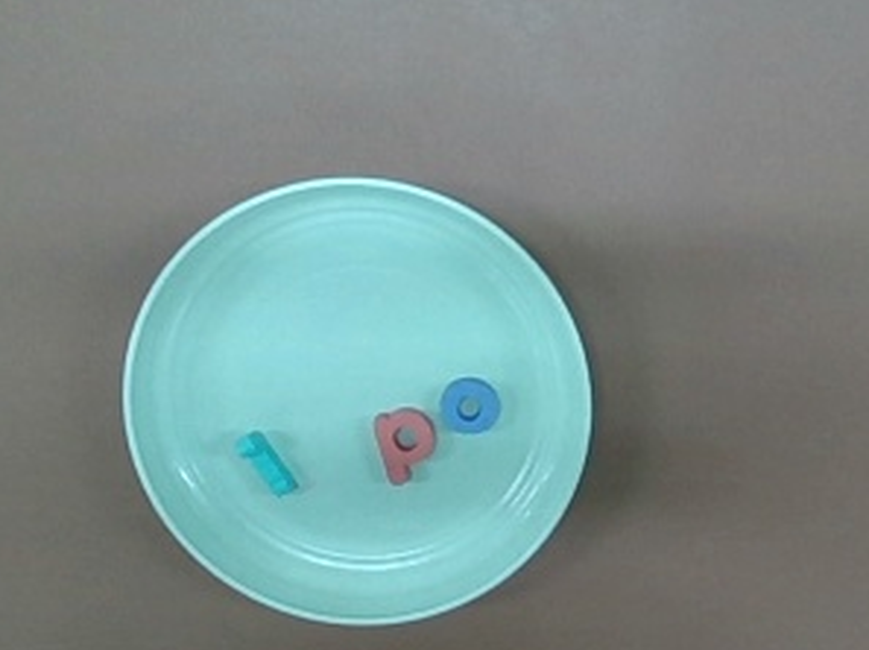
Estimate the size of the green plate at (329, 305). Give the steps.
True span ≈ 19.9 cm
Opposite edges: (124, 401), (589, 401)
Apparent span = 589 − 124 = 465 px
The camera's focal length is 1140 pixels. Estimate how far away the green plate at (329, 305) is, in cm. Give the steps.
Depth = focal length × true span ÷ apparent span = 1140 × 19.9 ÷ 465 = 48.8 cm
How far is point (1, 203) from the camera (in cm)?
48.3
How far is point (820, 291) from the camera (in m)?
0.502
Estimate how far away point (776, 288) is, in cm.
50.1
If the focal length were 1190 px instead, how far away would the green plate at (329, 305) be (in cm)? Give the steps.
Depth = focal length × true span ÷ apparent span = 1190 × 19.9 ÷ 465 = 50.9 cm
